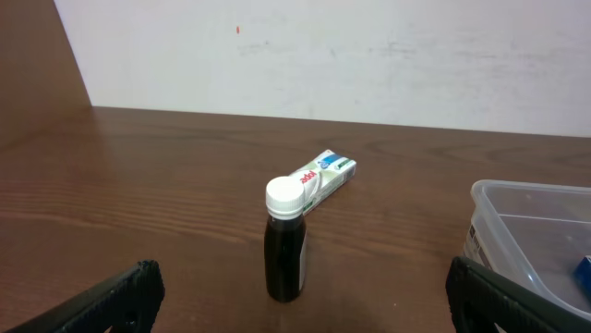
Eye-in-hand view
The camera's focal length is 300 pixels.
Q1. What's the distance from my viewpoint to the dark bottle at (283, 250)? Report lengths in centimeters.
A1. The dark bottle at (283, 250) sits about 24.1 cm away.

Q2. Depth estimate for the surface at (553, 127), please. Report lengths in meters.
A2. Roughly 0.563 m from the viewpoint.

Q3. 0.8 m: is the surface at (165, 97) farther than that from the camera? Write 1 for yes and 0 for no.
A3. 0

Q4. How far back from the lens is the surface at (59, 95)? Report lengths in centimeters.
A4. The surface at (59, 95) sits about 59.1 cm away.

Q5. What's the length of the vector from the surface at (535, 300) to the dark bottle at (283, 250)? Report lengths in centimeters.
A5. Approximately 19.0 cm.

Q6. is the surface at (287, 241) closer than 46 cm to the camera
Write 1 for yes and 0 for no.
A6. 1

